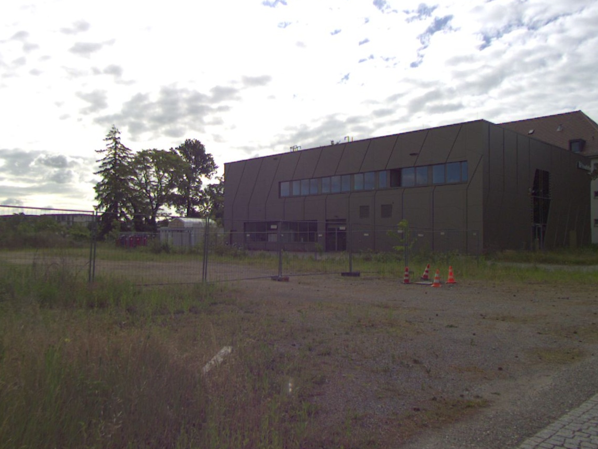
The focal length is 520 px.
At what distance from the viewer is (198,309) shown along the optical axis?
10.2 metres

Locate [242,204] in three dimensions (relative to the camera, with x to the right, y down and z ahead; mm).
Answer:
(-6558, -2134, 58688)

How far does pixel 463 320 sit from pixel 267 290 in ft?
18.8

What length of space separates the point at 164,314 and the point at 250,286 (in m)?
5.83

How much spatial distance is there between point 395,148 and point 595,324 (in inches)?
1448

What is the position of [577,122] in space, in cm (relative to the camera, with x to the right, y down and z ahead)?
(3837, -1368, 7909)

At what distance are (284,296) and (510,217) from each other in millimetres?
35580

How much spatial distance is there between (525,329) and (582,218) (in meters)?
55.2

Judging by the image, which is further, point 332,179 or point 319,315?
point 332,179

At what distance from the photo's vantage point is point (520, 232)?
45472 mm

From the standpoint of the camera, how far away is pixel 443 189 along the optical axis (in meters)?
43.2

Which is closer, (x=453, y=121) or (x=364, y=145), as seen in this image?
(x=453, y=121)

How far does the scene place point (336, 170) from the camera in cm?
4987

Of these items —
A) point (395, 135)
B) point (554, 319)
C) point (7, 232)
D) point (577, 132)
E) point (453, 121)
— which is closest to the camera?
point (554, 319)

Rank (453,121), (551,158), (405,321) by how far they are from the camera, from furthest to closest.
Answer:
(551,158)
(453,121)
(405,321)

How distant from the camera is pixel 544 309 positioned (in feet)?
38.8

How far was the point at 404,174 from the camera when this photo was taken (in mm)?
48142

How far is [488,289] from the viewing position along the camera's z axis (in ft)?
52.4

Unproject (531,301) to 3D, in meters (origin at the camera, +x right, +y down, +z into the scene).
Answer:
(5.37, 1.75, 13.11)

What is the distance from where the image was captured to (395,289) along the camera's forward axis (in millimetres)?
15314

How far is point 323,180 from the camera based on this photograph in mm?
51789

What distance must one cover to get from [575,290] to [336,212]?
111ft

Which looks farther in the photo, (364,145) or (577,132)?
(577,132)
